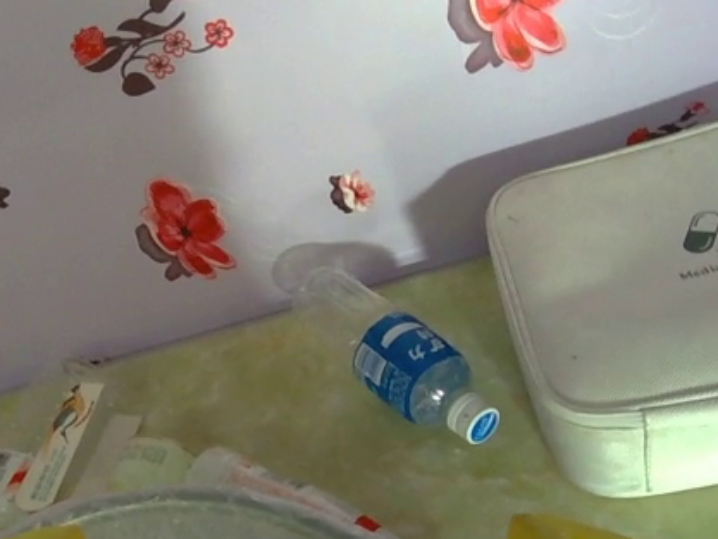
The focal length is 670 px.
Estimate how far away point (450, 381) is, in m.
0.48
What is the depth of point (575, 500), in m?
0.43
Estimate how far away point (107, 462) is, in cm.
59.0
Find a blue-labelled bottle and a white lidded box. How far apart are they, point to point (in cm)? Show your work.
Blue-labelled bottle: pixel (417, 367), depth ~ 47.9 cm
White lidded box: pixel (675, 307), depth ~ 39.6 cm
Gap in the image plane ~ 14.5 cm
Depth gap = 47.9 - 39.6 = 8.3 cm
Distance = sqrt(gap in the image plane**2 + depth gap**2) = sqrt(14.5**2 + 8.3**2) = 16.7 cm
